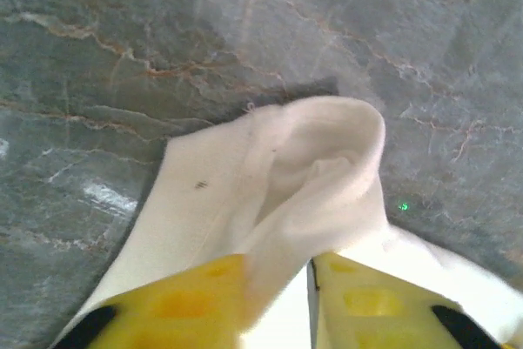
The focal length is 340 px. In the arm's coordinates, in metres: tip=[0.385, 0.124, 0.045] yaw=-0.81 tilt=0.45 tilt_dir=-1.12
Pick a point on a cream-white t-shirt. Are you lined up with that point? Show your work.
Cream-white t-shirt: pixel (304, 166)
Where the gripper would land: (245, 207)
Gap right in the image: about 0.022 m
Gap up in the image: about 0.009 m
Image right, in the arm's axes = (cos(yaw), sin(yaw)) = (cos(-0.81), sin(-0.81)) = (0.689, -0.724)
Image up, in the arm's axes = (-sin(yaw), cos(yaw)) = (0.724, 0.689)
Move = gap right * image right + gap up * image up = 0.022 * (0.689, -0.724) + 0.009 * (0.724, 0.689) = (0.022, -0.010) m
Target = tip + move = (0.385, 0.124) + (0.022, -0.010) = (0.407, 0.114) m
Length of the move = sqrt(0.022^2 + (-0.010)^2) = 0.024 m
Lined up (within 0.02 m)? 0.024 >= 0.02, so no
